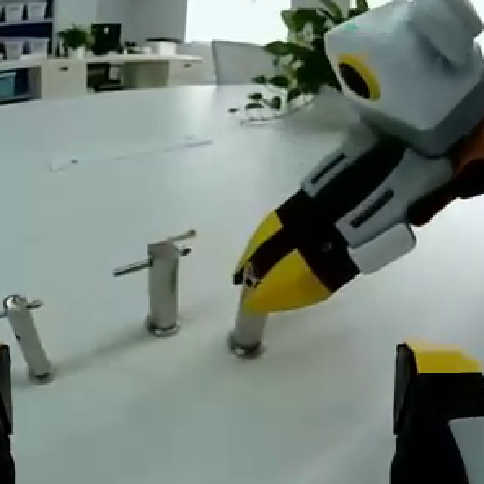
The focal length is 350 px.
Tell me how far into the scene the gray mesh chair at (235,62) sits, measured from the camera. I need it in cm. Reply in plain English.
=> The depth of the gray mesh chair at (235,62) is 143.3 cm.
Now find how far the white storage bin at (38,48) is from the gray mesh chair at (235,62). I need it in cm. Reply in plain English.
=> The 3D distance between the gray mesh chair at (235,62) and the white storage bin at (38,48) comes to 402.5 cm.
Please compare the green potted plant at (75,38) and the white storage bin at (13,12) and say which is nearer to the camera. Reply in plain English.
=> From the camera's viewpoint, the closer of the green potted plant at (75,38) and the white storage bin at (13,12) is the green potted plant.
